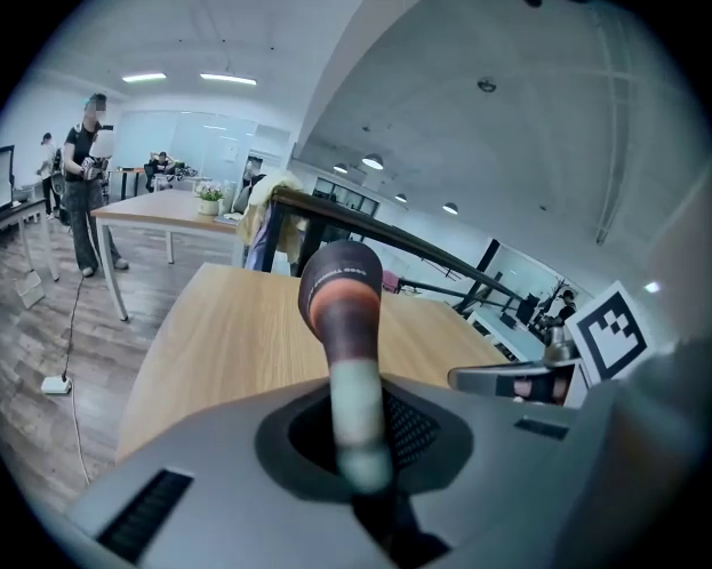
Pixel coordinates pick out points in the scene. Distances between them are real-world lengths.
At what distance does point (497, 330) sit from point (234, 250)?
69.65 inches

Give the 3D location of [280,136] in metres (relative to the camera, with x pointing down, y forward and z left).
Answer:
(-3.893, 3.481, 1.960)

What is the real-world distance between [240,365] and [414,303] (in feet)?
2.332

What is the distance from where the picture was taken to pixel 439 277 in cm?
551.2

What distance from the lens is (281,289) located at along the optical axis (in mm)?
470

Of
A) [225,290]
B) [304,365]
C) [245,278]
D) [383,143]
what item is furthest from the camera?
[383,143]

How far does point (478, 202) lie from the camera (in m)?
4.806

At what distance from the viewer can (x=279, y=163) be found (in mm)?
3929

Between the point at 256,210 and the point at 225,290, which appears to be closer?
the point at 225,290

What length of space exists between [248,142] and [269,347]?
212.50 inches

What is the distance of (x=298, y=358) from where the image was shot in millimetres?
300

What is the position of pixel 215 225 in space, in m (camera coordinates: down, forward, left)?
(-0.292, 0.681, 0.687)

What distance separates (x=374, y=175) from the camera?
234.58 inches

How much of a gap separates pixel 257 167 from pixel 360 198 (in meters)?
4.226

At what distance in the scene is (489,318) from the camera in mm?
1195

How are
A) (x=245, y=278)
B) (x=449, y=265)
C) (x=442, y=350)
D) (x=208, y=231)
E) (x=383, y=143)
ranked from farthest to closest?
1. (x=383, y=143)
2. (x=449, y=265)
3. (x=208, y=231)
4. (x=442, y=350)
5. (x=245, y=278)

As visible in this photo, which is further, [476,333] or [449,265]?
[449,265]

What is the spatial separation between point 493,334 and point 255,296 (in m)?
1.463

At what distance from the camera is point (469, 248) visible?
207.27 inches

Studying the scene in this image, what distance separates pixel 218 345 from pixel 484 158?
5023 millimetres

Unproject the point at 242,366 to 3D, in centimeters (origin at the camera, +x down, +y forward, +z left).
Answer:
(13.4, 23.6, 18.5)

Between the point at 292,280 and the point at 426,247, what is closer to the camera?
the point at 292,280

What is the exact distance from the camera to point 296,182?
1.764 ft
